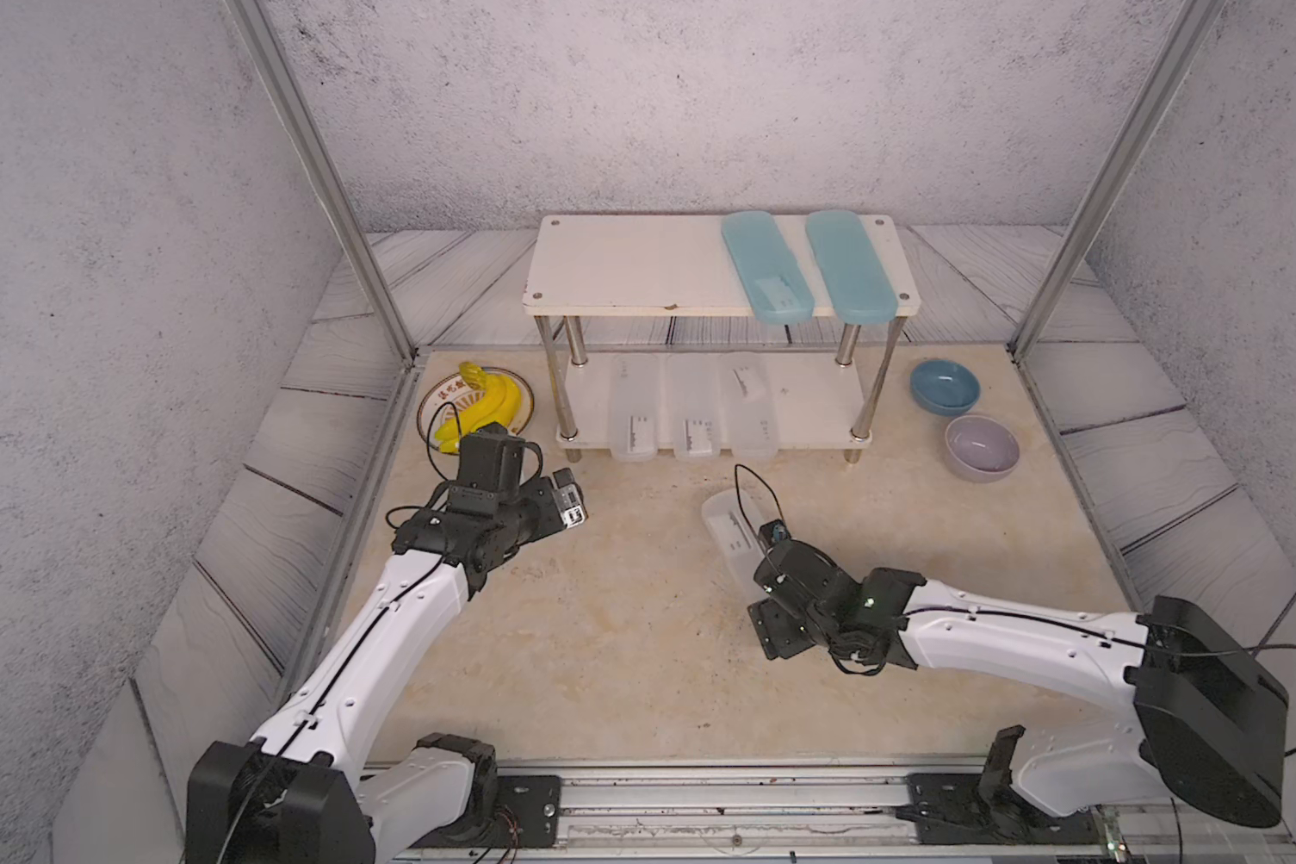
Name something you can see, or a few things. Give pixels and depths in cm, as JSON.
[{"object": "purple ceramic bowl", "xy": [982, 449], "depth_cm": 105.0}, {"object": "white two-tier shelf", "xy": [672, 266], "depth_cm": 86.0}, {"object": "blue ceramic bowl", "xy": [943, 386], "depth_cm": 114.8}]
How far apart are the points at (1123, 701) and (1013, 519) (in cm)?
59.3
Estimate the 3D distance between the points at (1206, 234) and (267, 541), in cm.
128.6
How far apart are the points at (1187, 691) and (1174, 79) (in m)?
0.823
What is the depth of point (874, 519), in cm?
100.0
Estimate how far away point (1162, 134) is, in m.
0.911
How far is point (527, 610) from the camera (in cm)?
91.0
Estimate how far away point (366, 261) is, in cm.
109.5
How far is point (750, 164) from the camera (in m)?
1.000
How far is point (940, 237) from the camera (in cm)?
110.0
